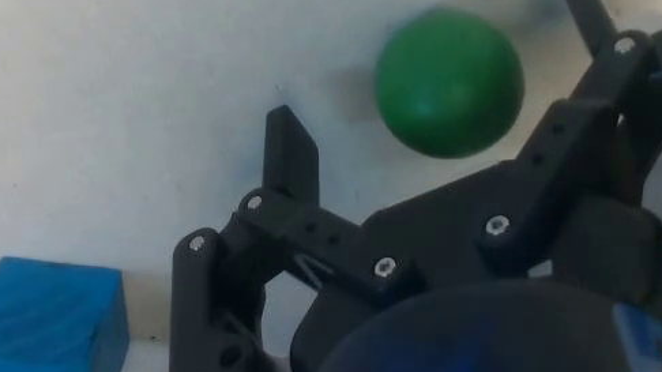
Measured in 3D, the distance from the small green ball at (448, 82) to the blue cube at (40, 363) is 190 mm.
The small green ball at (448, 82) measures 41 mm across.
